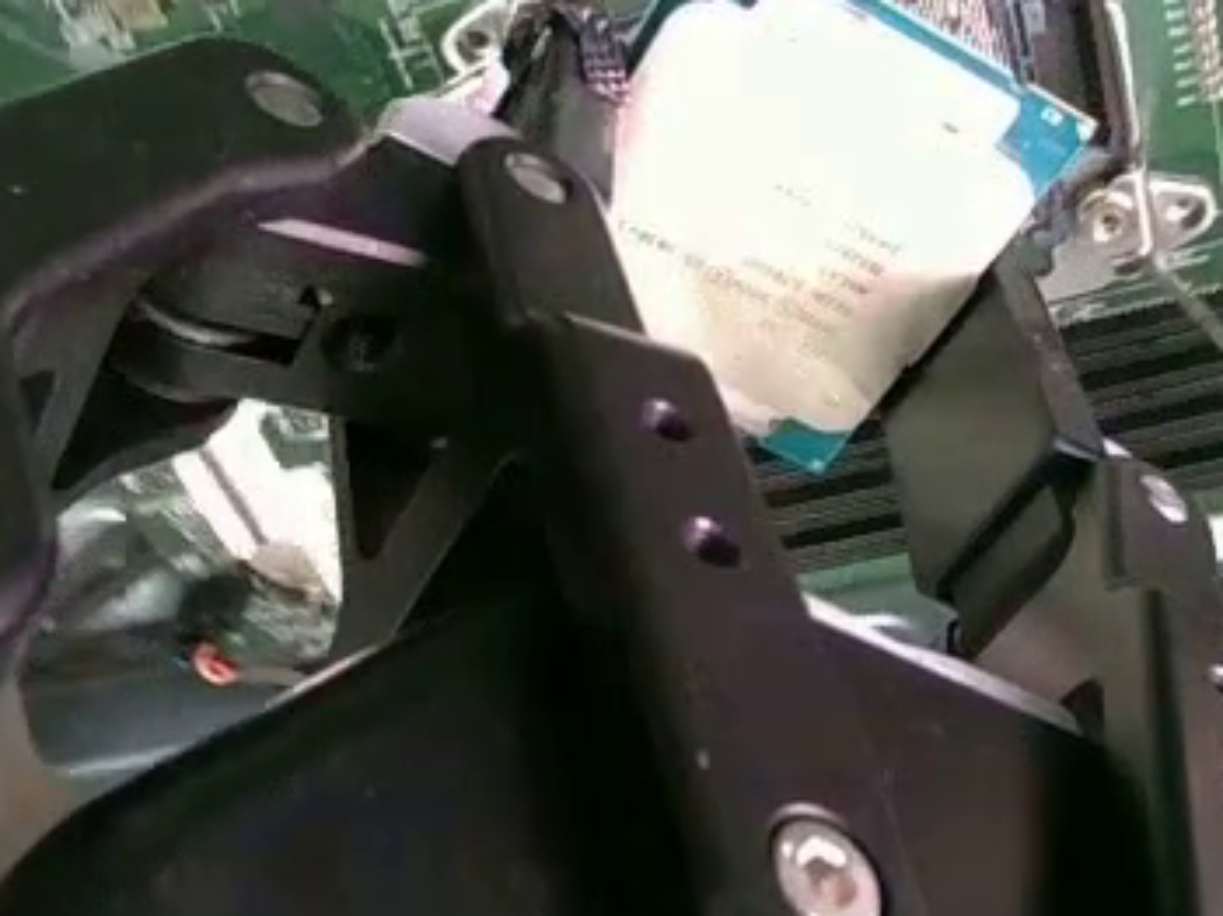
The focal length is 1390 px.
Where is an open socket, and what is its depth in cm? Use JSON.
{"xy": [1053, 8], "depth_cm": 19.5}
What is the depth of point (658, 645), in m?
0.072
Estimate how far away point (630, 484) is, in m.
0.082
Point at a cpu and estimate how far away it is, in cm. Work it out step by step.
Pixel: (829, 194)
Edges: (620, 100), (963, 302)
Apparent span = sqrt((963 - 620)^2 + (302 - 100)^2) = 398 px
Real span ≈ 4.4 cm
Depth = focal length * real span / apparent span = 1390 * 4.4 / 398 = 15.4 cm
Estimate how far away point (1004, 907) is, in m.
0.077
